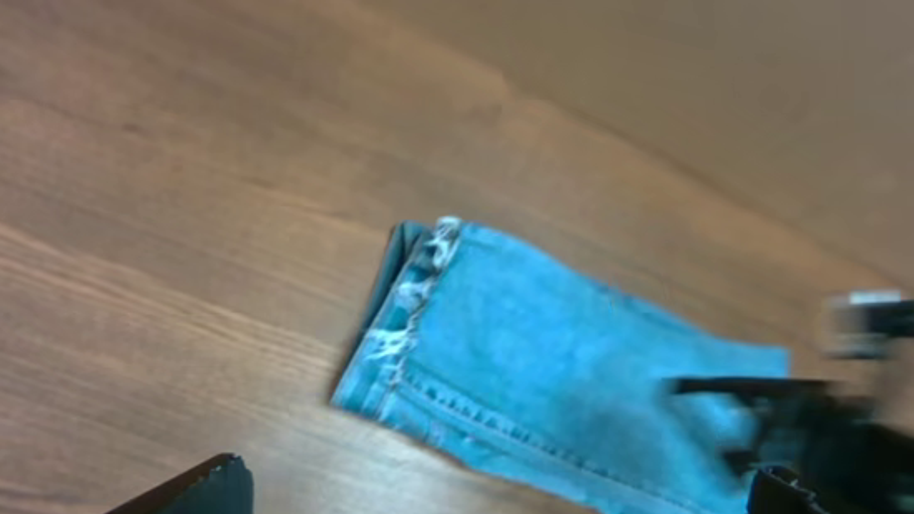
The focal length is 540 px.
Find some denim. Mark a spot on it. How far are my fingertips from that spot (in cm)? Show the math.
Where the fingertips would meet: at (498, 485), depth ≈ 9.5 cm
Denim: at (514, 360), depth ≈ 47.9 cm
Forward = object depth − fingertip depth = 47.9 − 9.5 = 38.4 cm
Right of the fingertips ≈ 1.0 cm
Down from the fingertips ≈ 2.5 cm
Total distance = √(forward² + right² + down²) = √(38.4² + 1.0² + 2.5²) = 38.5 cm
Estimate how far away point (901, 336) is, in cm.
30.1
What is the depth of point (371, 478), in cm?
45.0
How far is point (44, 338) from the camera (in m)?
0.395
